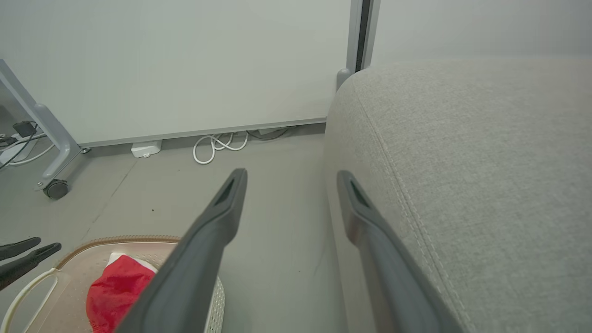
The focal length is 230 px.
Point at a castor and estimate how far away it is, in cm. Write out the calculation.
Pixel: (55, 189)
Edge pixels: (48, 196), (66, 181)
Size in the image = √((66 − 48)² + (196 − 181)²) = 23 px
Actual size ≈ 6.9 cm
Distance = focal length × actual size / size in the image = 230 × 6.9 / 23 = 69.0 cm
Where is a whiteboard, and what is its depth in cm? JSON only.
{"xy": [185, 69], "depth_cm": 63.5}
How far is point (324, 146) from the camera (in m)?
0.474
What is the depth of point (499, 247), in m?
0.142
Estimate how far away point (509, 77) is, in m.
0.282
